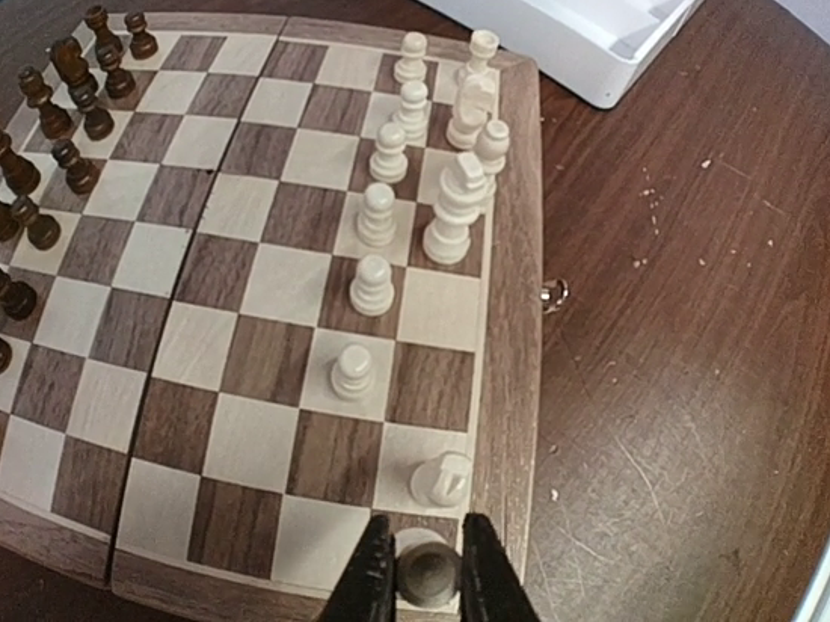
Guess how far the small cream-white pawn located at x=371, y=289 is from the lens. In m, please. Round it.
It's roughly 0.17 m from the lens.
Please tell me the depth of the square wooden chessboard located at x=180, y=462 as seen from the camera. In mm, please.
About 154 mm from the camera.
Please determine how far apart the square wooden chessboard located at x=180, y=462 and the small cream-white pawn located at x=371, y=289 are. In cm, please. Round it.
Best guess: 9 cm.
